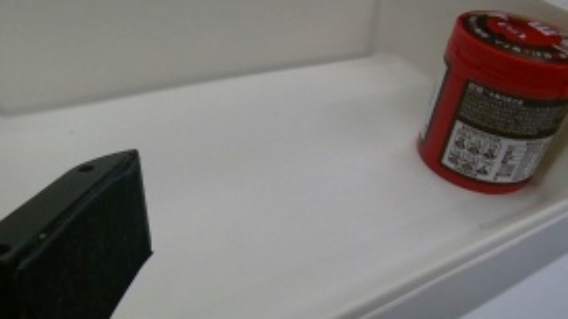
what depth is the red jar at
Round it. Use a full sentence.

The red jar sits 20 cm from the camera.

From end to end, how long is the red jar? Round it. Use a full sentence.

The estimate for the length of the red jar is 9 cm.

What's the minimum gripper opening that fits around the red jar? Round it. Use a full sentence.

The estimated width of the red jar is 6 cm.

